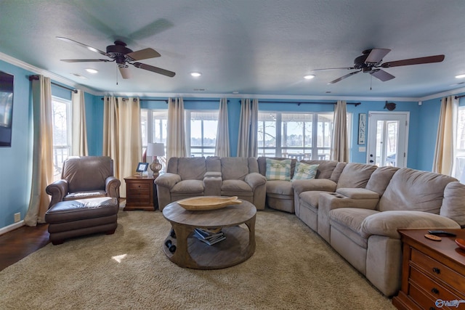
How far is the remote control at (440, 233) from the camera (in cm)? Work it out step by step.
Edges: (428, 232), (455, 234)
Actual span across the view ≈ 20.9 cm
Apparent span = √((455 - 428)² + (234 - 232)²) = 27 px
Focal length ≈ 210 px
Depth = focal length × actual span / apparent span = 210 × 20.9 / 27 = 162.6 cm
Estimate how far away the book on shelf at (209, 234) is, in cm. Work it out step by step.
Edges: (193, 232), (224, 235)
Actual span across the view ≈ 37.7 cm
Apparent span = √((224 - 193)² + (235 - 232)²) = 31 px
Depth = focal length × actual span / apparent span = 210 × 37.7 / 31 = 255.4 cm
